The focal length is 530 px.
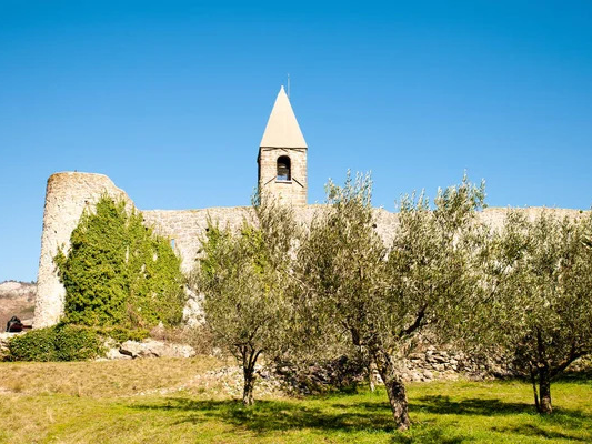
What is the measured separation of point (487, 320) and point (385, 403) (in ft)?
27.7

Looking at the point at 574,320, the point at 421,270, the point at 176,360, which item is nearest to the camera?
the point at 421,270

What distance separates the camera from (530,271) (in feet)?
61.8

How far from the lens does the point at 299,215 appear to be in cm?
4025

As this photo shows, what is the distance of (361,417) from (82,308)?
72.9 feet

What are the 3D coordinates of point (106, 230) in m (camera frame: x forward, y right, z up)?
(35.87, -12.79, -0.56)

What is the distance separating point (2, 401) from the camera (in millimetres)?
21220

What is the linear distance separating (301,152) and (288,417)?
31.4 m

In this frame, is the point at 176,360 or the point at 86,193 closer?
the point at 176,360

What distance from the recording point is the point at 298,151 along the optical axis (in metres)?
47.3

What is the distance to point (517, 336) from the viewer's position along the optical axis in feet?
56.7

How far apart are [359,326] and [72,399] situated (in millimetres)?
14298

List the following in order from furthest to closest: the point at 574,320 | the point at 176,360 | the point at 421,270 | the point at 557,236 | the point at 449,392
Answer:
the point at 176,360 > the point at 449,392 > the point at 557,236 > the point at 574,320 > the point at 421,270

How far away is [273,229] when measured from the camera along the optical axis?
17.1 m

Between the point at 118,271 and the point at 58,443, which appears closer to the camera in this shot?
the point at 58,443

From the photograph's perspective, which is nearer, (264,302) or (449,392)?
(264,302)

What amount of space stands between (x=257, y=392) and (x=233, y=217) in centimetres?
1693

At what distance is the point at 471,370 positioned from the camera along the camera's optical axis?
28.1 meters

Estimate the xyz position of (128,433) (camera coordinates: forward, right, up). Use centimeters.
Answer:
(1683, -530, -669)

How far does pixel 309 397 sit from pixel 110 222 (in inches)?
767

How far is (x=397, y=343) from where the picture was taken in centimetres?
1462

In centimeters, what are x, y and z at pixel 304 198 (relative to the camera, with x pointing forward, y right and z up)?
(4659, 78, 210)

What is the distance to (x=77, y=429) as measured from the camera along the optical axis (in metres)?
17.9
